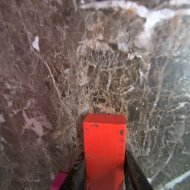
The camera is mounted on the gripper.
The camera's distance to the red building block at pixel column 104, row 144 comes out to eight centimetres.
